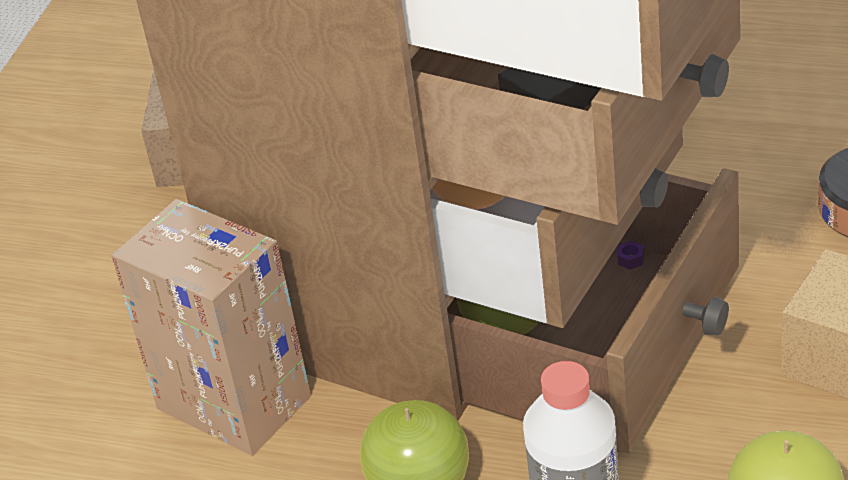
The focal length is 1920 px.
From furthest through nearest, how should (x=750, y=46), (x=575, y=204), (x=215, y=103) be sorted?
(x=750, y=46) > (x=215, y=103) > (x=575, y=204)

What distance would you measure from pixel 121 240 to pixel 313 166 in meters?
0.350

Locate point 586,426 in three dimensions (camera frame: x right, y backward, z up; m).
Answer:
(0.103, -1.215, -0.118)

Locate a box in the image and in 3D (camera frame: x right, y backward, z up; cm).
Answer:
(213, 324), at (-14.1, -129.1, -5.7)

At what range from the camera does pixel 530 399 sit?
1341 millimetres

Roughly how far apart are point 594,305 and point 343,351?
0.194 m

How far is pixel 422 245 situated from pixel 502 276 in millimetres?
57

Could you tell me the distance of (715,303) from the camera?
1338 mm

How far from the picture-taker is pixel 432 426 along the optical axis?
128.6 cm

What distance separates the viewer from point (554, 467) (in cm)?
122.7

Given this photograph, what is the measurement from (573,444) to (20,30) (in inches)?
95.51

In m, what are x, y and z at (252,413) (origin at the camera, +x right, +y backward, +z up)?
(-0.121, -1.356, -0.122)

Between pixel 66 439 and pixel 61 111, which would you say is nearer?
pixel 66 439

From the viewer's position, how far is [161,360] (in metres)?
1.369

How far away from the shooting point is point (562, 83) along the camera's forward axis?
125.4 cm

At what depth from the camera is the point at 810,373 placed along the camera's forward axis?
4.448 ft

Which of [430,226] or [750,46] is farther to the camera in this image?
[750,46]

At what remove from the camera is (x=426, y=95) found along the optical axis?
1195 millimetres
